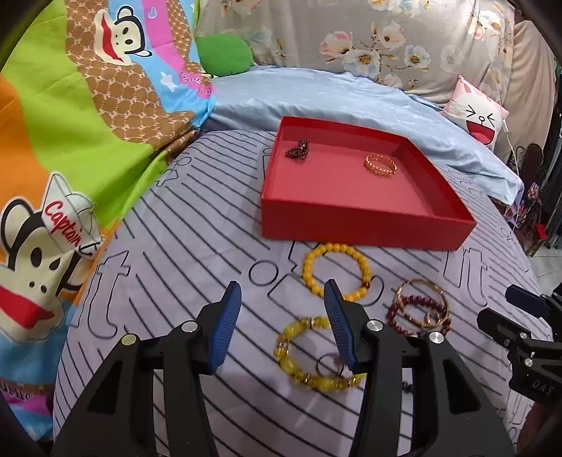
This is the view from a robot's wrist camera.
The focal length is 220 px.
Is the bed near [182, 217] in excess of 10 centimetres from the lens?
Yes.
Which is more close to camera, point [279, 224] or point [350, 378]?
Point [350, 378].
Which one is farther, camera-wise: point [115, 258] or point [300, 177]?
Point [300, 177].
closest to cam between point [181, 54] and the shallow red box near [351, 220]?
The shallow red box near [351, 220].
